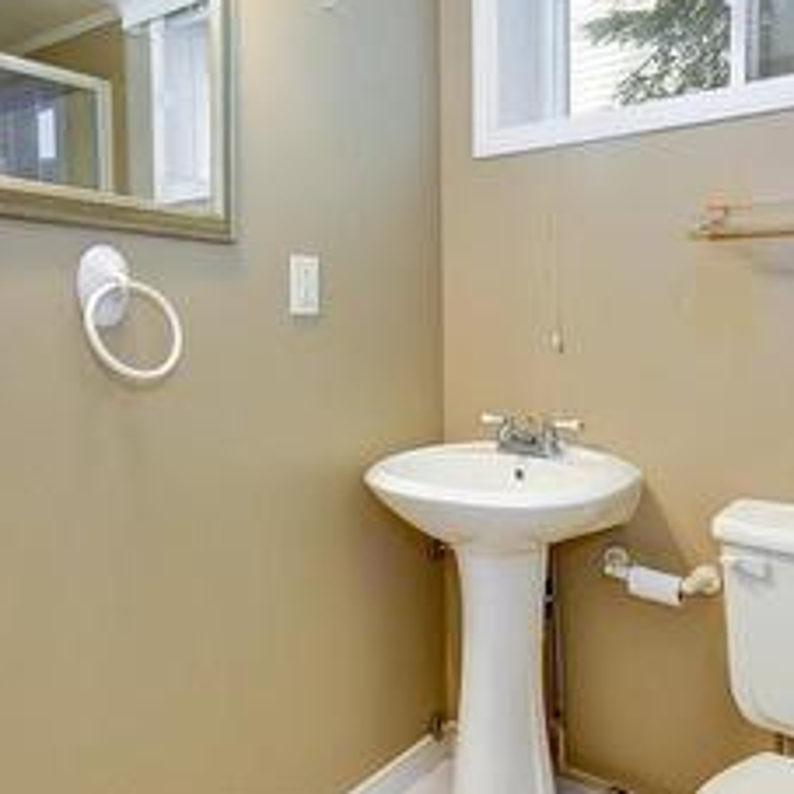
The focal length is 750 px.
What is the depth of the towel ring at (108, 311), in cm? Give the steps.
Edges: (76, 266), (178, 367)
Actual span ≈ 22.4 cm
Span in pixels = √((178 − 76)² + (367 − 266)²) = 144 px
Distance from the camera = focal length × actual span ÷ span in pixels = 750 × 22.4 ÷ 144 = 116.7 cm
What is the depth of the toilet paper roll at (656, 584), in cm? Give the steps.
Edges: (622, 577), (683, 593)
Actual span ≈ 12.7 cm
Span in pixels = √((683 − 622)² + (593 − 577)²) = 63 px
Distance from the camera = focal length × actual span ÷ span in pixels = 750 × 12.7 ÷ 63 = 151.2 cm
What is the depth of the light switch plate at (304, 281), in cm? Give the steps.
Edges: (304, 253), (304, 316)
Actual span ≈ 12.9 cm
Span in pixels = 316 − 253 = 63 px
Distance from the camera = focal length × actual span ÷ span in pixels = 750 × 12.9 ÷ 63 = 153.6 cm
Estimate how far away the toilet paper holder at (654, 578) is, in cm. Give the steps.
Edges: (603, 568), (721, 590)
Actual span ≈ 23.7 cm
Span in pixels = √((721 − 603)² + (590 − 568)²) = 120 px
Distance from the camera = focal length × actual span ÷ span in pixels = 750 × 23.7 ÷ 120 = 148.1 cm
